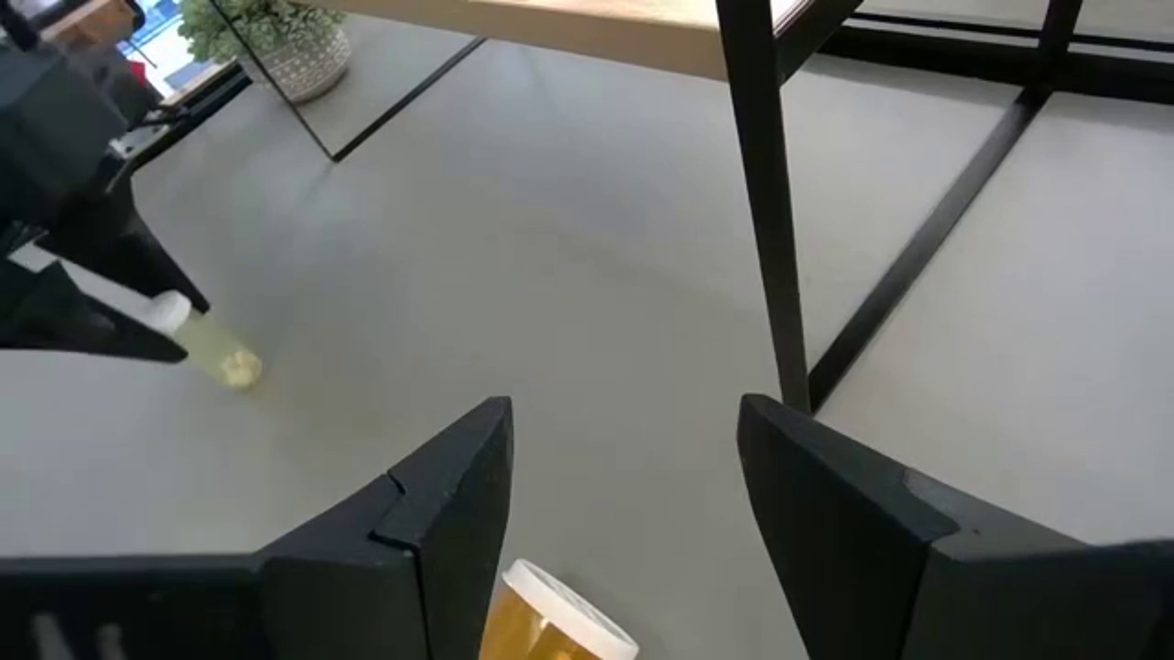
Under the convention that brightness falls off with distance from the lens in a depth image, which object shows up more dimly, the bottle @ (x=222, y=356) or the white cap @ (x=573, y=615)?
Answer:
the bottle
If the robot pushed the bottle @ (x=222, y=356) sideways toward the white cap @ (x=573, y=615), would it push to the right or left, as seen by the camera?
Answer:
right
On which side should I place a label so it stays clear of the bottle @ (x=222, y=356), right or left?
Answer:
right
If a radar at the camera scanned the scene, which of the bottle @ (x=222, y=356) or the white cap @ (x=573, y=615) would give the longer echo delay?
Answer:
the bottle
